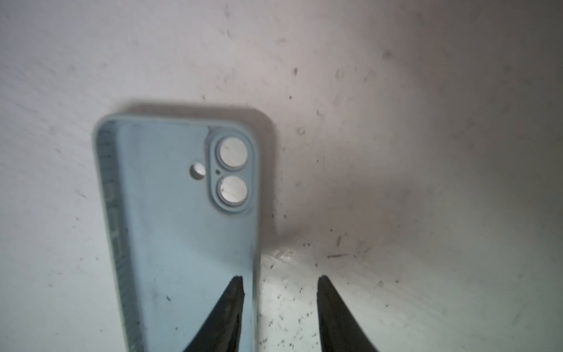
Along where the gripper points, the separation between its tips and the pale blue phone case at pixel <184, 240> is 19 mm.
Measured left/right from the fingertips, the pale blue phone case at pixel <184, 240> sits 50 mm to the left.
